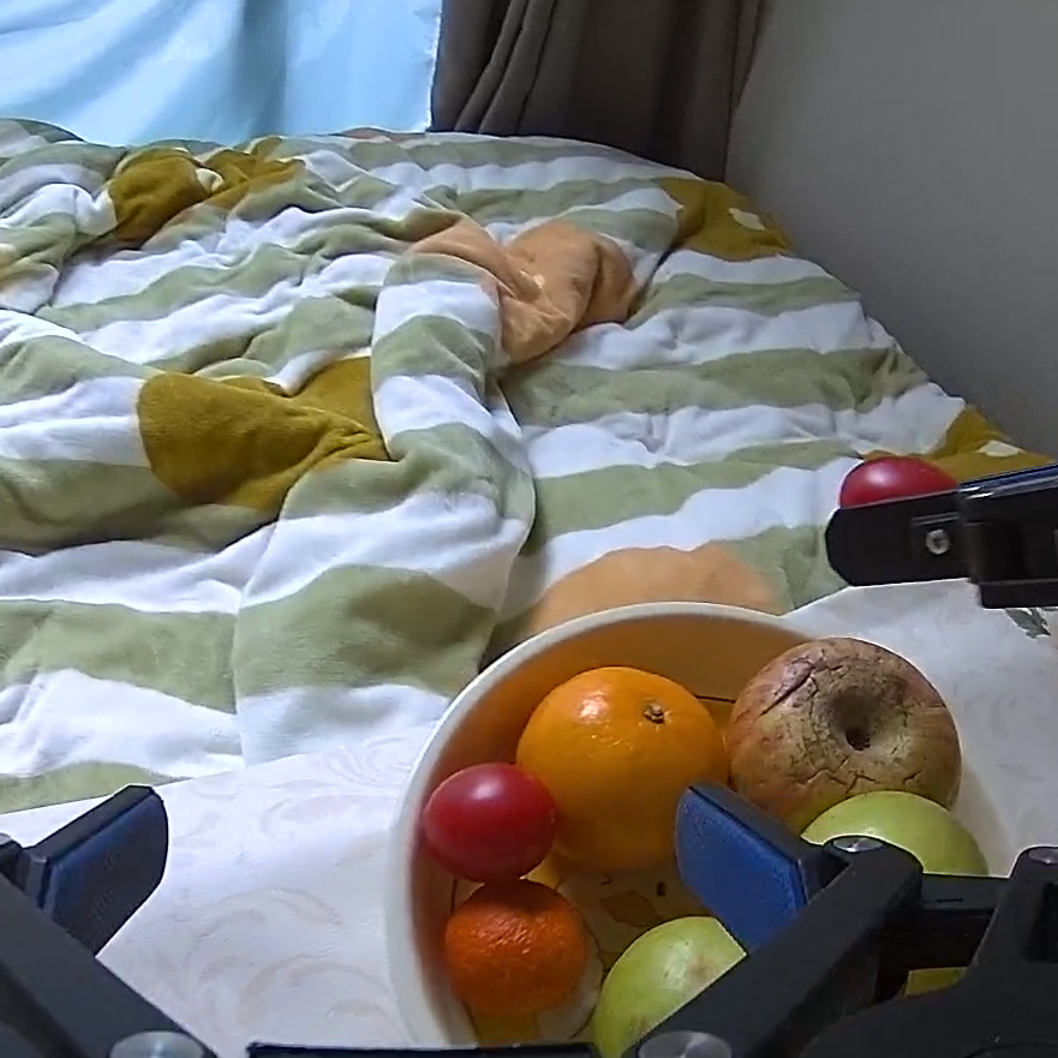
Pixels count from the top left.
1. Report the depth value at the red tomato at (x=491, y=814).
21.2cm
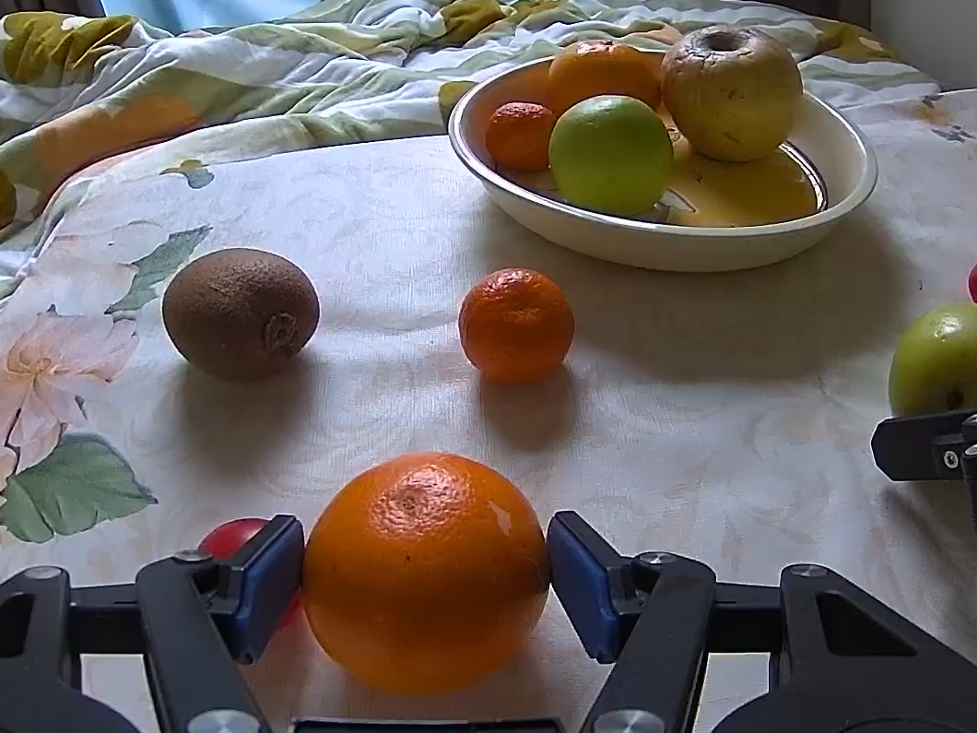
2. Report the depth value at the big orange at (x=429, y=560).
12.8cm
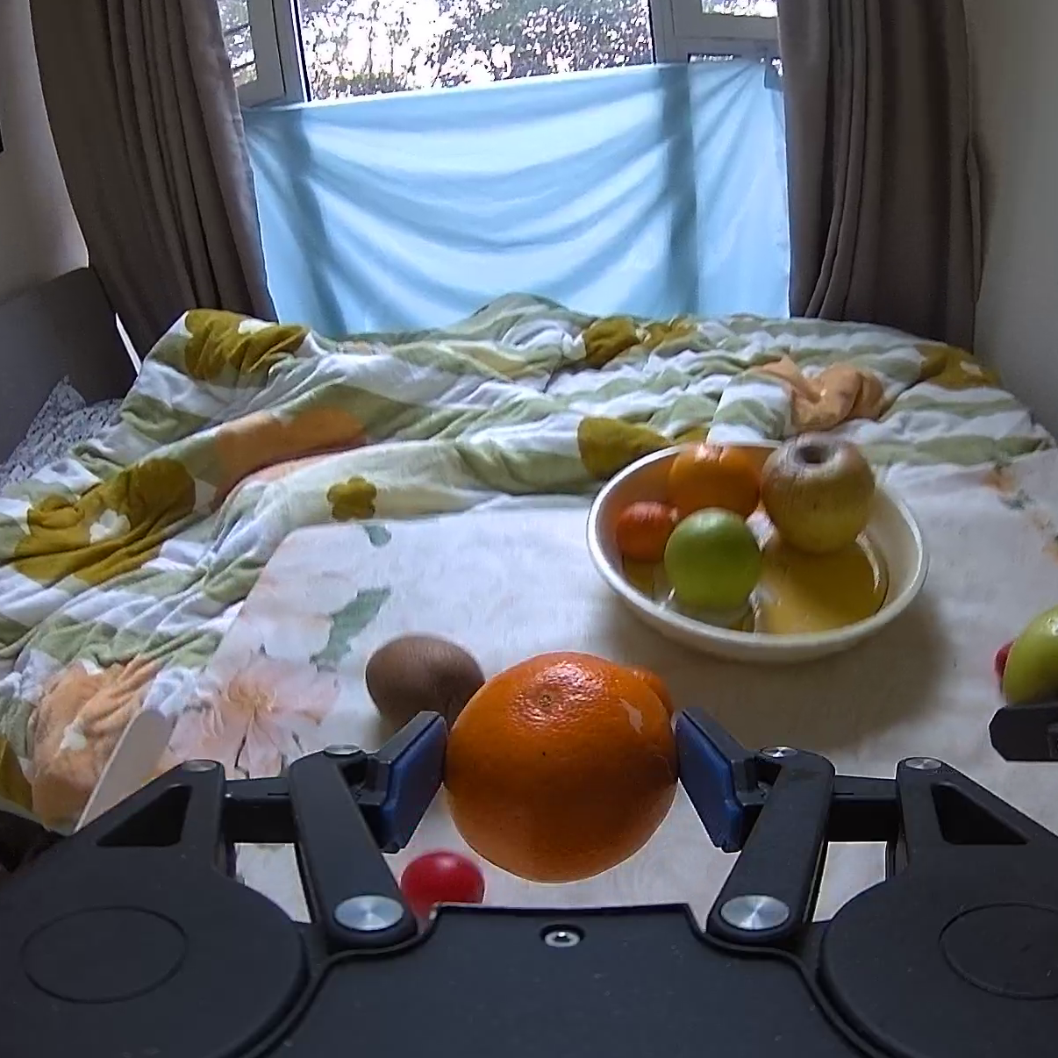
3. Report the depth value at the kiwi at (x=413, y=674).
29.0cm
